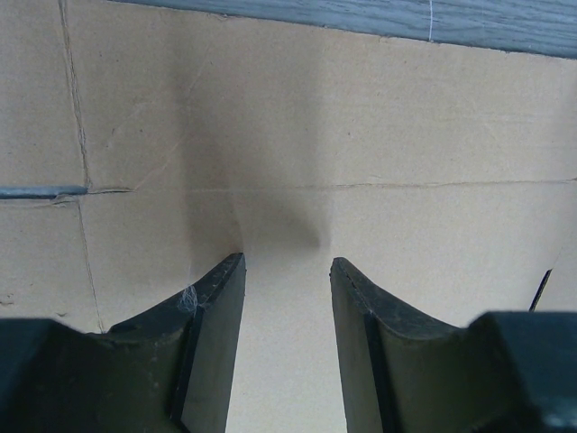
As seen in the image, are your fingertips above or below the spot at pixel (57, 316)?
Above
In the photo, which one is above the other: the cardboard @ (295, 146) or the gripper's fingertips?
The cardboard @ (295, 146)
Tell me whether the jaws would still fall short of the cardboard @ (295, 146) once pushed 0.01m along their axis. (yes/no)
Yes
